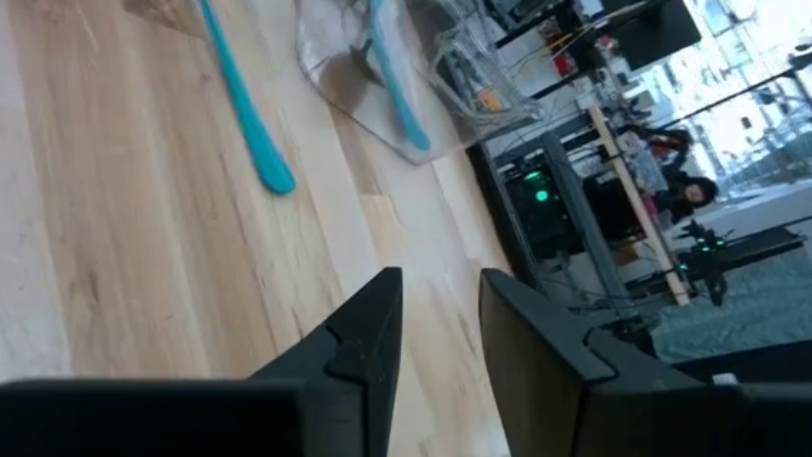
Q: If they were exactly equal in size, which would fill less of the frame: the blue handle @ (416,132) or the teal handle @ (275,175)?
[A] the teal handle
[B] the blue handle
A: [B] the blue handle
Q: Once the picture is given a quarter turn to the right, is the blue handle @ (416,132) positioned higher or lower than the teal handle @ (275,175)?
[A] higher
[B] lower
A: [B] lower
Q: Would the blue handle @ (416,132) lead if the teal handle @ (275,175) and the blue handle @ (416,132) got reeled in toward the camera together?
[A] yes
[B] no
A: [B] no
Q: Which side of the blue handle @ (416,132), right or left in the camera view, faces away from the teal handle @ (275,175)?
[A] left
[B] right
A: [B] right
